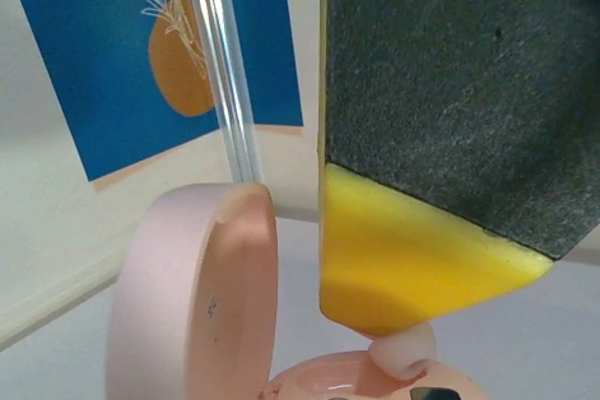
If motion from the lid located at [186, 340]'s position to the peach-pink earbud located at [399, 350]'s position continued one more equal step, would it end up to the right or left of the peach-pink earbud located at [399, 350]?
Answer: Right.
If someone named the wrong side of the lid located at [186, 340] for the peach-pink earbud located at [399, 350] from the camera's view, which side would the error say: right or left?
Answer: Left.
If this were one lens of a stereo pair, which would show the larger disparity between left and right images: the lid located at [186, 340] or the peach-pink earbud located at [399, 350]?
Answer: The lid.
